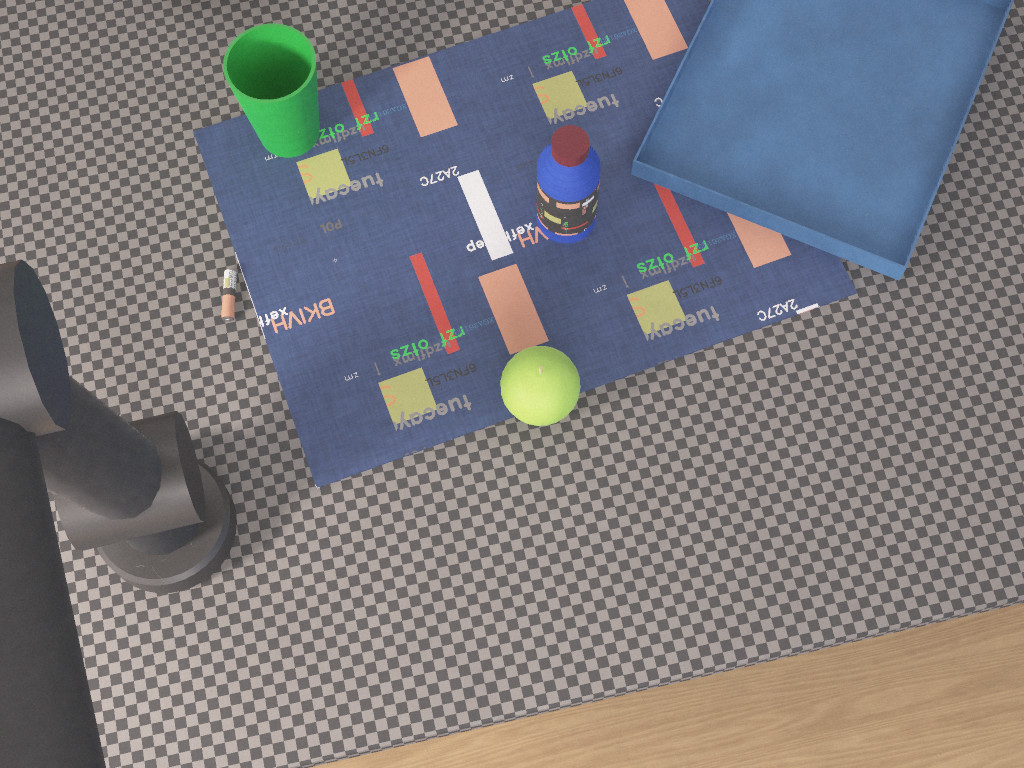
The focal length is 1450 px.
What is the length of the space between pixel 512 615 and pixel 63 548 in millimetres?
360

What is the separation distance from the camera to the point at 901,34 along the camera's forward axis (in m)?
1.306

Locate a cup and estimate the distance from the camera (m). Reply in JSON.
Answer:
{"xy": [276, 75], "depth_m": 1.246}

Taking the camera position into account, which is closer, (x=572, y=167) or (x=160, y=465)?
(x=160, y=465)

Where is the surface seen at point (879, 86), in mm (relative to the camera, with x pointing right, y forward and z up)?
(326, 1287, 264)

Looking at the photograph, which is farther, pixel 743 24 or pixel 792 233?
pixel 743 24

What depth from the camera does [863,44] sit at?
130.3cm

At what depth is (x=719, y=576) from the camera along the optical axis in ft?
3.727

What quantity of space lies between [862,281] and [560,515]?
329 mm

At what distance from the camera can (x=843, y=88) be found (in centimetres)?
128.7

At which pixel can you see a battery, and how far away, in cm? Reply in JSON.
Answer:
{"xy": [229, 295], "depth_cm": 121.4}

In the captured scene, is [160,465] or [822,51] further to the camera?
[822,51]

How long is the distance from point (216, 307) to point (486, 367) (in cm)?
23.5

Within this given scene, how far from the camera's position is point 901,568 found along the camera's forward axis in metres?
1.137

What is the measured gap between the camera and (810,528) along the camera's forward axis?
3.770 ft

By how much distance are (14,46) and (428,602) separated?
2.103 feet

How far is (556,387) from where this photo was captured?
3.715ft

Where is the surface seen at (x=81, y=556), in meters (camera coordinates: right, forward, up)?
(-0.340, 1.146, -0.136)

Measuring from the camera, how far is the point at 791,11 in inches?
51.82
